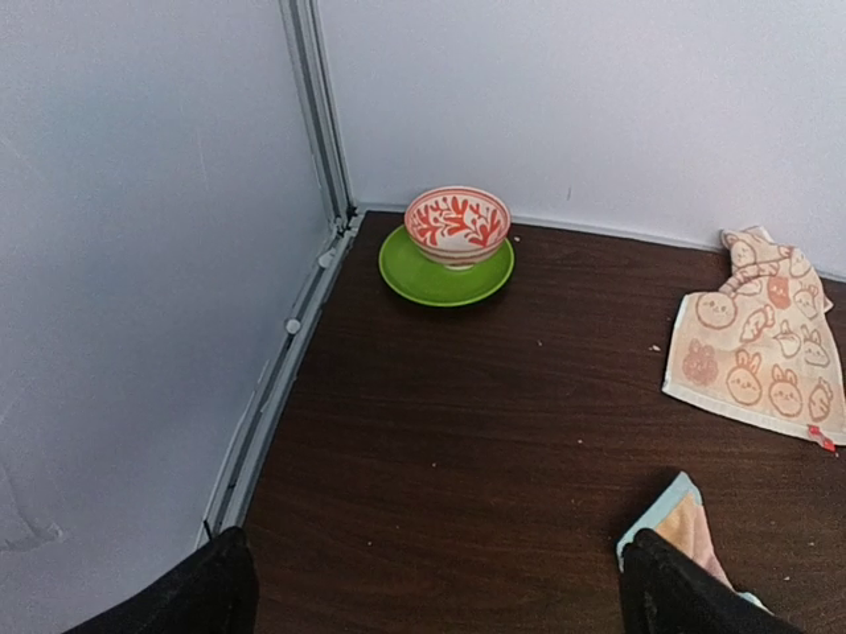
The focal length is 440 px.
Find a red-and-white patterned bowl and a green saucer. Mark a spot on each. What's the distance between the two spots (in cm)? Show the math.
Red-and-white patterned bowl: at (459, 225), depth ≈ 51.7 cm
Green saucer: at (418, 278), depth ≈ 48.6 cm
Gap in the image plane ≈ 8.2 cm
Depth gap = 51.7 - 48.6 = 3.1 cm
Total distance = √(gap in the image plane² + depth gap²) = √(8.2² + 3.1²) = 8.8 cm
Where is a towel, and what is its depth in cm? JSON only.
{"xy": [754, 359], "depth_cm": 39.7}
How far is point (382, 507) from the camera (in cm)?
34.4
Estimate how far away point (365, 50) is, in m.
0.438
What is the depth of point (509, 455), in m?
0.369
